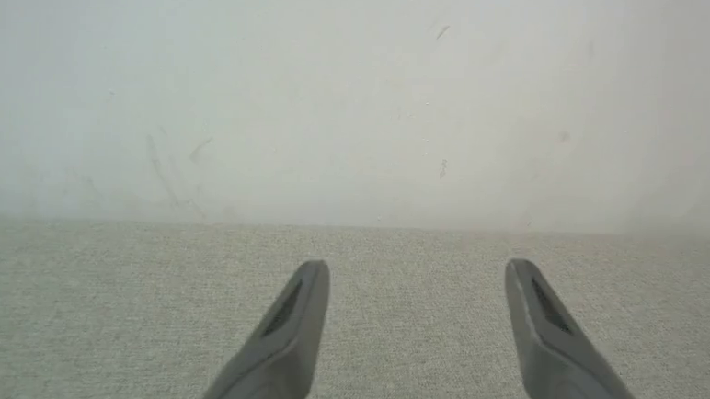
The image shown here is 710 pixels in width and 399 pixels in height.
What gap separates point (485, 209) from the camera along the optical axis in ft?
1.615

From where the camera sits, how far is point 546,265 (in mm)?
310

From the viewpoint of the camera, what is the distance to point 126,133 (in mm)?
425

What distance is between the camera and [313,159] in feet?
1.466

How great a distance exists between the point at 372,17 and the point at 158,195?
0.256 metres

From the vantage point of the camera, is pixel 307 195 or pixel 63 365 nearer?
pixel 63 365

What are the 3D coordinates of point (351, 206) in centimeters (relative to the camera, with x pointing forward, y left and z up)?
(47.7, 0.2, -0.8)

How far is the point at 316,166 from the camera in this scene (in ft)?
1.477

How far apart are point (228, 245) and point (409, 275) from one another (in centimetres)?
11.9

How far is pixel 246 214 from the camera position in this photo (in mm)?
474

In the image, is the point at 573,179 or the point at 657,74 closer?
the point at 657,74

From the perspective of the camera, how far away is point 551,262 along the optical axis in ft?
1.028

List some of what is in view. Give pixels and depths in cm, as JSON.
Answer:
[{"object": "white wall", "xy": [399, 46], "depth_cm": 39.2}]

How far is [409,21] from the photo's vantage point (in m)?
0.381

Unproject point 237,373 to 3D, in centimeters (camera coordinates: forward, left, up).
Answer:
(7.7, 1.9, -2.8)

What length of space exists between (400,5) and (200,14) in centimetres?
15.4

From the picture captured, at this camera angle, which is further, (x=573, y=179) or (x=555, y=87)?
(x=573, y=179)

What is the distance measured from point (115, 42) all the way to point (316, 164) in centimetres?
18.3
